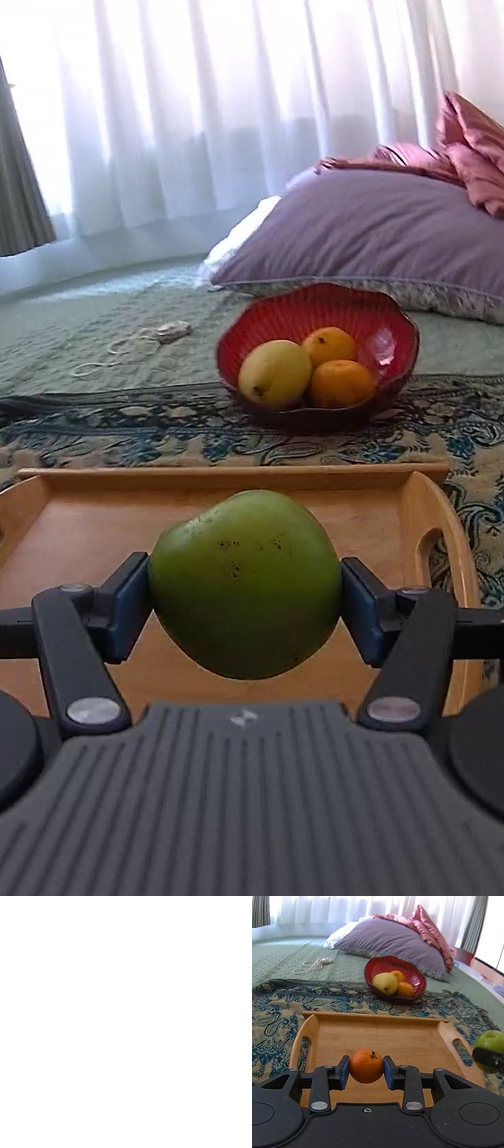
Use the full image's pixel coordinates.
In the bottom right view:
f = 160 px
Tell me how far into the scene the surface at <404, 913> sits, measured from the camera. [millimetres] 1243 mm.
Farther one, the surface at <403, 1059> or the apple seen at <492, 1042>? The surface at <403, 1059>.
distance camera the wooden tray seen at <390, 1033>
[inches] 14.3 in.
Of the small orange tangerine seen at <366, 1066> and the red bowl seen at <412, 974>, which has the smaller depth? The small orange tangerine.
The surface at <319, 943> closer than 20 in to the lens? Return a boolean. False
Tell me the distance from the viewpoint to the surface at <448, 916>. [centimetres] 128.8 cm.
